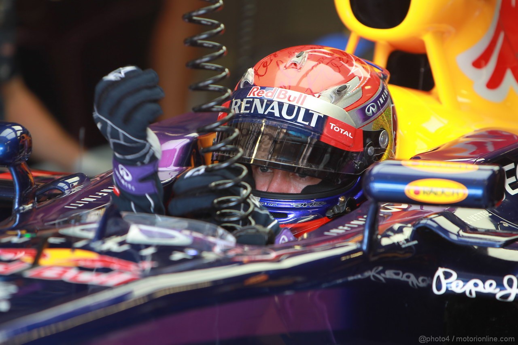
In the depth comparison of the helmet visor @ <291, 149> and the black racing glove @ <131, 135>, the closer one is the black racing glove.
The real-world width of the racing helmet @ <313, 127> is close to 0.27 meters.
